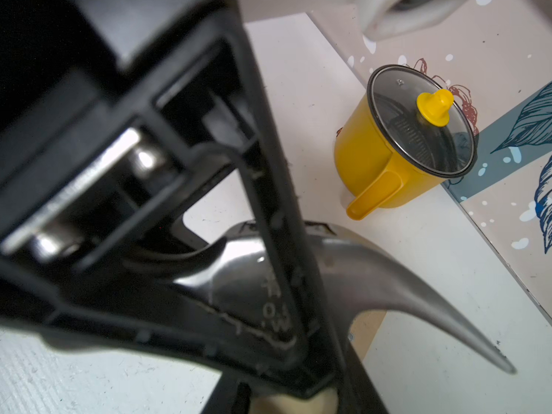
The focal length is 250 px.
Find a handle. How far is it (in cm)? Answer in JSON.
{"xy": [386, 185], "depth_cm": 29.4}
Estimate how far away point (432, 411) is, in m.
0.315
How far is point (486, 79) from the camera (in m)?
0.409
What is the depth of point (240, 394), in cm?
6.8
